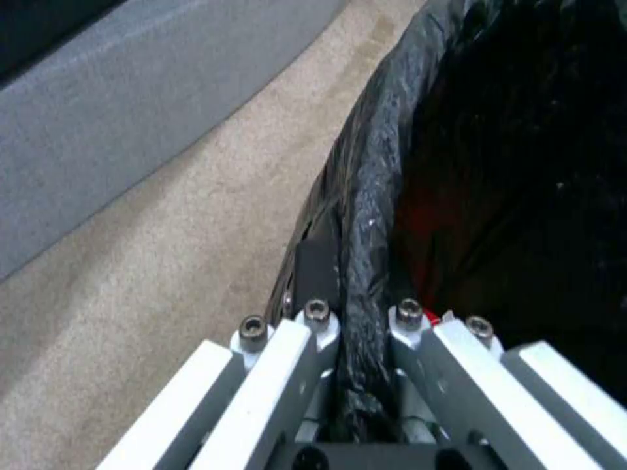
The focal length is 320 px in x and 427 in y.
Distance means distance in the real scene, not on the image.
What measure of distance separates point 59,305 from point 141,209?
0.432 ft

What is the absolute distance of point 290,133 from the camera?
1.822 feet

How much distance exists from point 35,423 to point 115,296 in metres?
0.121

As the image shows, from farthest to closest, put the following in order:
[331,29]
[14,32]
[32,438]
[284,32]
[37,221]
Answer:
[331,29], [284,32], [37,221], [32,438], [14,32]

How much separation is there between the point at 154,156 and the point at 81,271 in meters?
0.151

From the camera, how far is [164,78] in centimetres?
41.7

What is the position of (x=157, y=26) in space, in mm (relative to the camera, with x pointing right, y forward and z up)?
(-187, 379, 186)

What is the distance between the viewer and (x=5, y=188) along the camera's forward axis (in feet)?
1.102

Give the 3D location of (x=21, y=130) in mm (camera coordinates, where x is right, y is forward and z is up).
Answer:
(-297, 320, 79)

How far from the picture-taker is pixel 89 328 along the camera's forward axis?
1.250 feet

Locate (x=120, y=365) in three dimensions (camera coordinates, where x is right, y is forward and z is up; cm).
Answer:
(-22.5, 36.8, -11.6)

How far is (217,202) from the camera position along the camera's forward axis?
1.566 feet

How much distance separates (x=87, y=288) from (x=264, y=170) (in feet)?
0.887

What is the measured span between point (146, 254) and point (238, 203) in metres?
0.137

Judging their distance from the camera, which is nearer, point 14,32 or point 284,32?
point 14,32

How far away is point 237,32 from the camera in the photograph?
47.7cm

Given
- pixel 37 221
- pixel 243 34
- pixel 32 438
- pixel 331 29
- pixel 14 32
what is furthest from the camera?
pixel 331 29

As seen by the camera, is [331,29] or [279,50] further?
[331,29]

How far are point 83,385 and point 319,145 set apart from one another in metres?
0.413

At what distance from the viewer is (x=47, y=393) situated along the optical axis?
348 mm

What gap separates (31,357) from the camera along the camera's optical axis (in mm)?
360

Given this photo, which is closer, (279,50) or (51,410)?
(51,410)

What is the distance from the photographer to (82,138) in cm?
37.2
